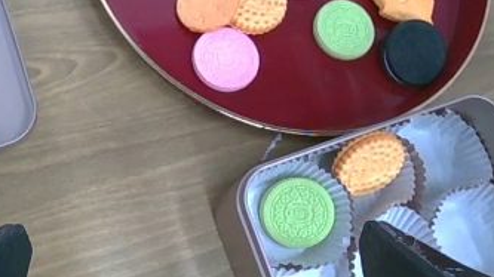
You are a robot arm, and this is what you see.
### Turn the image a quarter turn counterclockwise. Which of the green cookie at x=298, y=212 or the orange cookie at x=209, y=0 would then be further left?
the orange cookie

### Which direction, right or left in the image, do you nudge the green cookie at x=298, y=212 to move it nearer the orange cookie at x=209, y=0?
left

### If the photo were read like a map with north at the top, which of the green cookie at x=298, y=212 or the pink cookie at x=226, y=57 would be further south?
the green cookie

